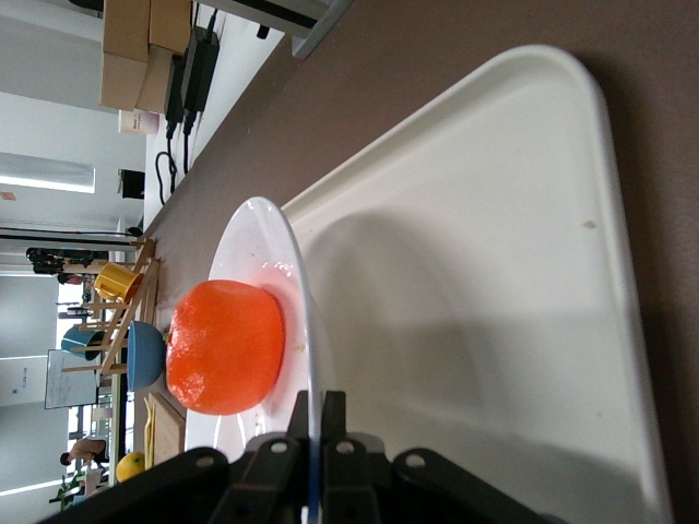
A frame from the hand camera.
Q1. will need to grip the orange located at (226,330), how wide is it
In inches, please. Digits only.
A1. 2.2

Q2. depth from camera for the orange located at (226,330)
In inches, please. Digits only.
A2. 7.9

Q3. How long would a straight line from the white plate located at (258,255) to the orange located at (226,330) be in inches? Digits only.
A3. 1.8

